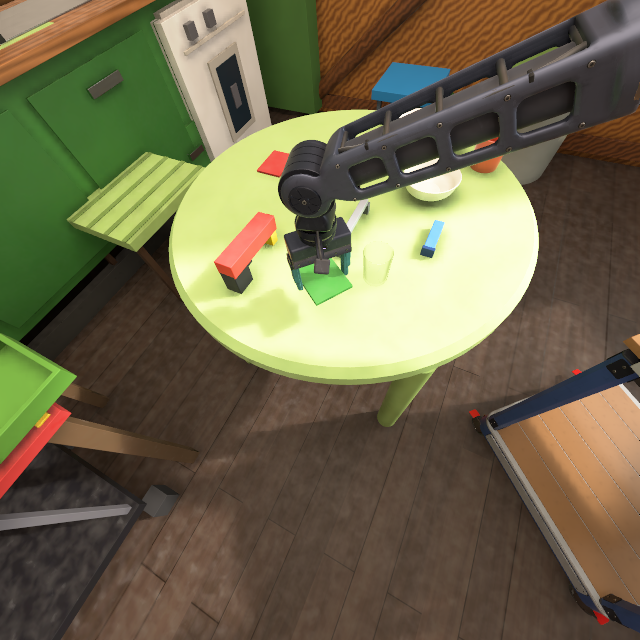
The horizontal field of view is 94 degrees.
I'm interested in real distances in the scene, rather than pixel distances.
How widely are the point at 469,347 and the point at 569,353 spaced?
1.101 meters

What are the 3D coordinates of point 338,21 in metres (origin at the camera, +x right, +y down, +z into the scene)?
(0.125, -2.009, 2.012)

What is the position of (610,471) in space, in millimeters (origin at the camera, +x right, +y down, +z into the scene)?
(983, 513, 1012)

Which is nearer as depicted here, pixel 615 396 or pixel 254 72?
pixel 615 396

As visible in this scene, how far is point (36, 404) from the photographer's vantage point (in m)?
0.592

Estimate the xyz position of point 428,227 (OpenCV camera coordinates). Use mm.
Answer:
(294, -250, 809)

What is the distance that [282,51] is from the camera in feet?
7.107

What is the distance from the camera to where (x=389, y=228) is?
0.818 meters

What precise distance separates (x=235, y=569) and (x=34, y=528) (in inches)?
28.32

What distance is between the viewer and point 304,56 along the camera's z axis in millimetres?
2129

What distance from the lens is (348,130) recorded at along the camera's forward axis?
1.271 ft

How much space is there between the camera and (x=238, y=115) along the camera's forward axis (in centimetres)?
198.0

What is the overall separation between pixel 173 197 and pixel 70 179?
1.423 feet

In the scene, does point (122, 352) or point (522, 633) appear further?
point (122, 352)

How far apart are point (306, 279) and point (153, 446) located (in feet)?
2.656

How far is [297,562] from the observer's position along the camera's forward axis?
1.085 m

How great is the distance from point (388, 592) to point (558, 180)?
2434 millimetres

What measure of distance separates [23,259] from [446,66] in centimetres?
260.4

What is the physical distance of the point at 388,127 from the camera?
0.343 metres

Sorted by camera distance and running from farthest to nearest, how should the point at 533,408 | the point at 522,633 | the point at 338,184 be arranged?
the point at 522,633
the point at 533,408
the point at 338,184

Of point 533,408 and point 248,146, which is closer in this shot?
point 533,408

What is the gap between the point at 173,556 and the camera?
3.679 feet

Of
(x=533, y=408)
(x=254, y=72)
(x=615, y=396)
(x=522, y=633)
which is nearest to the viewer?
(x=533, y=408)
